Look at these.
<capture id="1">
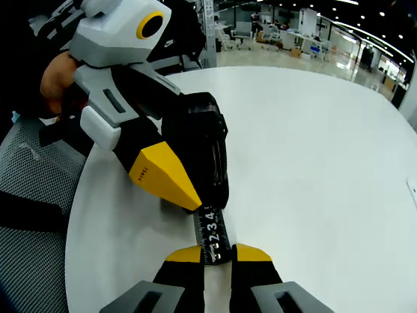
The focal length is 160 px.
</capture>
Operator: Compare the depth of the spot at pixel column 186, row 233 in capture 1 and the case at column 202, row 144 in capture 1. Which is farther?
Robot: the spot at pixel column 186, row 233 in capture 1
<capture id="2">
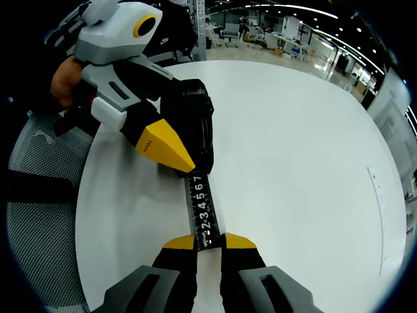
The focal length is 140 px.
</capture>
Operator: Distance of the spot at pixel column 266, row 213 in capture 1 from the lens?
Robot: 5.4 in
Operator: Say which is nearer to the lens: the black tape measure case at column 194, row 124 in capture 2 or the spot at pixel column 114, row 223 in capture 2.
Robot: the black tape measure case at column 194, row 124 in capture 2
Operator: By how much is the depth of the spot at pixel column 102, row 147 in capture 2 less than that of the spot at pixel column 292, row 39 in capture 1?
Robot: 103.2 in
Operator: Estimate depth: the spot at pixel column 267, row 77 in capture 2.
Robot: 11.2 in
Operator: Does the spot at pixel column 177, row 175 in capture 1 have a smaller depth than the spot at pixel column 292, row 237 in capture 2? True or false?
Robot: true
